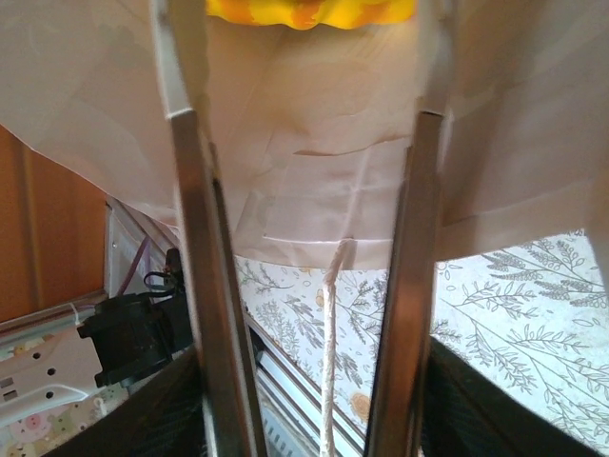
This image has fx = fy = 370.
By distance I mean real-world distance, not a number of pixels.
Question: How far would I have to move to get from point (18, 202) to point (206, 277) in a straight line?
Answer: 62.5 cm

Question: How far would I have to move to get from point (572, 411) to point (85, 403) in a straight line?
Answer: 79.0 cm

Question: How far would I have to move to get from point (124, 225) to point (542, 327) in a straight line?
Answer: 60.1 cm

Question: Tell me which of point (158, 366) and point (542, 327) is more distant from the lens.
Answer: Point (158, 366)

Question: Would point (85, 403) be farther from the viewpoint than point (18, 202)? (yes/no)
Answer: Yes

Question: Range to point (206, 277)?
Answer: 7.5 cm

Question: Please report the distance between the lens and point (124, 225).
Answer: 61.7 cm

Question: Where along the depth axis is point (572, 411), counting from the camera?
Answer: 22.0 cm

